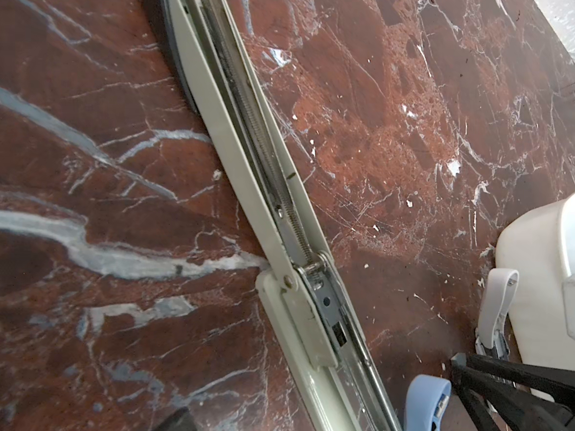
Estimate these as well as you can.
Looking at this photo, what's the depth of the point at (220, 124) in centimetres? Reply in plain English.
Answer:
The point at (220, 124) sits about 14.8 centimeters away.
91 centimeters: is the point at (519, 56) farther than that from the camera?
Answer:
No.
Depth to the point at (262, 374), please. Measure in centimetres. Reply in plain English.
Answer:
About 15.4 centimeters.
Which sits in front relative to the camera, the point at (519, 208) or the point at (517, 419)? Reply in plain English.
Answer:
The point at (517, 419), I think.
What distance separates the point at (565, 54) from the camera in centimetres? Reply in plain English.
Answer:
55.1 centimeters from the camera.
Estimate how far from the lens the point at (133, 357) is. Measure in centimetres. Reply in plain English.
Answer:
About 13.4 centimeters from the camera.
